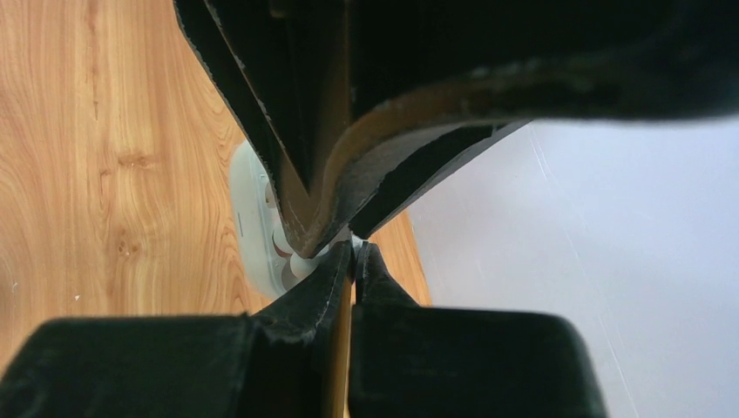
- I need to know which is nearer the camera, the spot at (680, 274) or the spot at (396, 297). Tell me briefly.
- The spot at (396, 297) is closer to the camera.
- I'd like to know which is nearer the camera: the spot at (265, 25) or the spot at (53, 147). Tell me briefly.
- The spot at (265, 25), by the look of it.
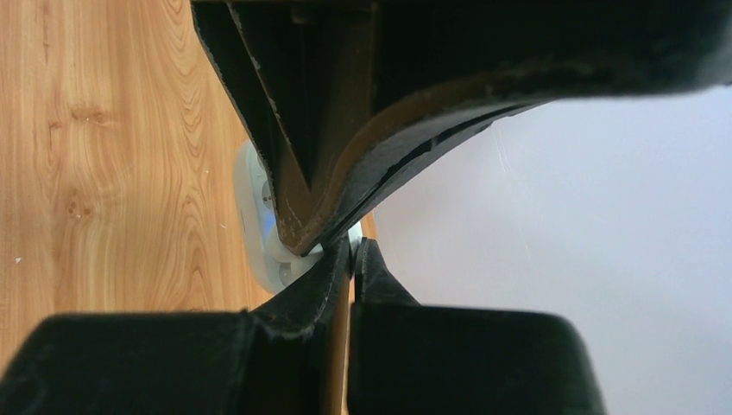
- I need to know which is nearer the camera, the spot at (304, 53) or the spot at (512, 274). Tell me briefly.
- The spot at (304, 53) is closer to the camera.
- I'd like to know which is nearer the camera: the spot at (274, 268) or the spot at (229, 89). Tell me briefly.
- The spot at (229, 89), by the look of it.
